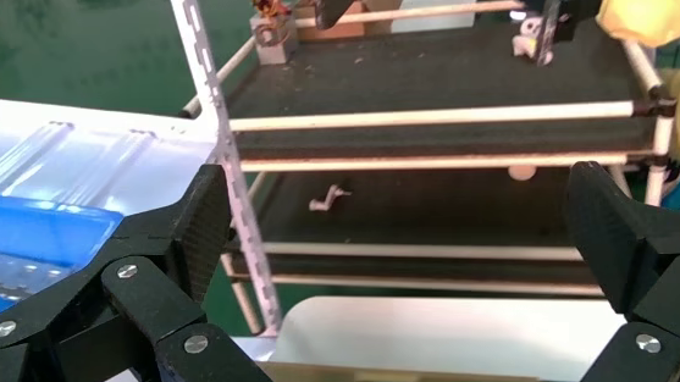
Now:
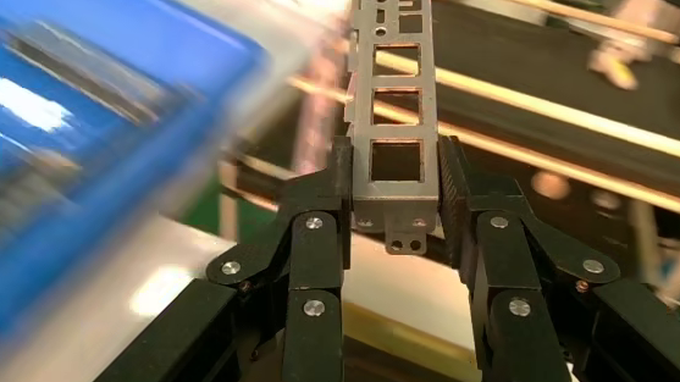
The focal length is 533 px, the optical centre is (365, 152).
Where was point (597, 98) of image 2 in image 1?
[521, 82]
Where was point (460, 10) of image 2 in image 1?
[383, 41]
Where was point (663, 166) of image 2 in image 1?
[588, 129]
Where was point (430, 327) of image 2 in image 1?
[398, 359]
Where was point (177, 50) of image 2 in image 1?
[65, 237]
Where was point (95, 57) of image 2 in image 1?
[7, 264]
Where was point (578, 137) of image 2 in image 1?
[505, 129]
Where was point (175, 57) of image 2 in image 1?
[66, 243]
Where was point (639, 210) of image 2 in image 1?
hidden
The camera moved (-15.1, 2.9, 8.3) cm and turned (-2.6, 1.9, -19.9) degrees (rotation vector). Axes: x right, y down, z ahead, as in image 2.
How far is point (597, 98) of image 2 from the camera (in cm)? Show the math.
Same point in image 1: (521, 82)
Lens distortion: small
Corrected for the turn = (521, 82) rotated by (2.6, -1.9, 19.9) degrees = (522, 113)
Parallax in x = 522 − 597 = -75 px
Pixels from centre = 522 − 365 = 157 px
Depth = (focal length × move right − pixels from centre × move ahead) ÷ parallax = (533 × (-15.1) − 157 × 8.3) ÷ (-75) = (-8048.3 − 1303.1) ÷ (-75) = -9351.4 ÷ (-75) = 124.7 cm
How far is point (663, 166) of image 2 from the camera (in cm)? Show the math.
Same point in image 1: (588, 129)
Lens distortion: small
Corrected for the turn = (588, 129) rotated by (2.6, -1.9, 19.9) degrees = (567, 179)
Parallax in x = 567 − 663 = -96 px
Pixels from centre = 567 − 365 = 202 px
Depth = (focal length × move right − pixels from centre × move ahead) ÷ parallax = (533 × (-15.1) − 202 × 8.3) ÷ (-96) = (-8048.3 − 1676.6) ÷ (-96) = -9724.9 ÷ (-96) = 101.3 cm
